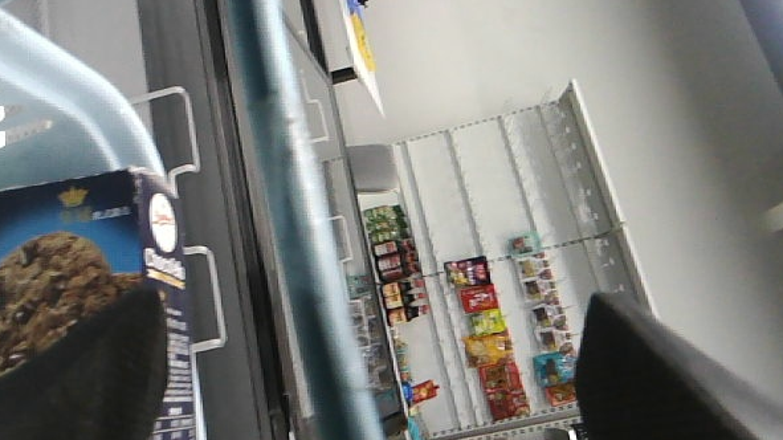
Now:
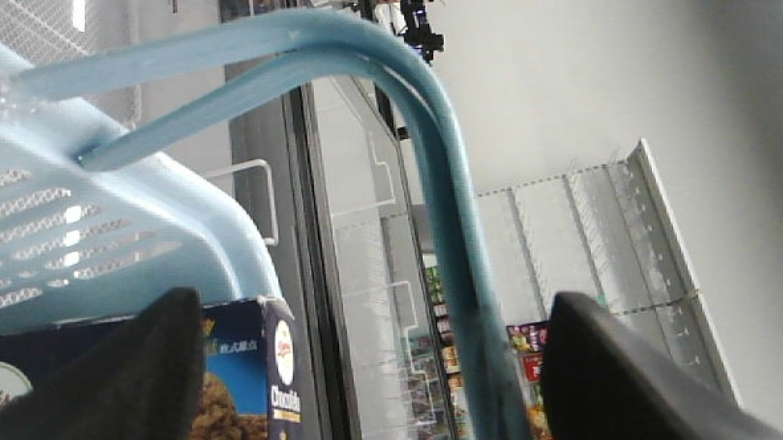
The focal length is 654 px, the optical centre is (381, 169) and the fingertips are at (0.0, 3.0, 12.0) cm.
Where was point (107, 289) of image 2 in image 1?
out of view
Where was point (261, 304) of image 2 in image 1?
[133, 173]
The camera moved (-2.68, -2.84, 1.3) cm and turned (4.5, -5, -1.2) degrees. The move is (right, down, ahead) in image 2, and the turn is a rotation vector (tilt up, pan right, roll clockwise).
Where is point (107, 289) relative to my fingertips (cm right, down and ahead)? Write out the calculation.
In image 1: out of view, so can't triangulate
Depth ≈ 26.1 cm
Right of the camera = (x - centre x) · depth / focal length = (107 - 381) · 26.1 / 654 = -10.9 cm
Down from the camera = (y - centre y) · depth / focal length = (289 - 169) · 26.1 / 654 = 4.8 cm
From the fingertips = (right, down, depth) - fingertips = (-10.9, 4.8, 26.1) - (0.0, 3.0, 12.0) = (-10.9, 1.8, 14.1) cm
Between the fingers? no
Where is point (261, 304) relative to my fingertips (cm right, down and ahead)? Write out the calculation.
In image 1: (133, 173)
Lens distortion: small
Corrected for the turn = (133, 173) rotated by (-4.5, 5, 1.2) degrees = (195, 219)
Parallax in y = 219 - 304 = -85 px
Pixels from centre = 219 - 169 = 50 px
Depth = (focal length · move down - pixels from centre · move ahead) / parallax = (654 · (-2.84) - 50 · 1.3) / (-85) = (-1857.36 - 65) / (-85) = -1922.36 / (-85) = 22.6 cm
Right of the camera = (x - centre x) · depth / focal length = (261 - 381) · 22.6 / 654 = -4.1 cm
Down from the camera = (y - centre y) · depth / focal length = (304 - 169) · 22.6 / 654 = 4.7 cm
From the fingertips = (right, down, depth) - fingertips = (-4.1, 4.7, 22.6) - (0.0, 3.0, 12.0) = (-4.1, 1.7, 10.6) cm
Between the fingers? no
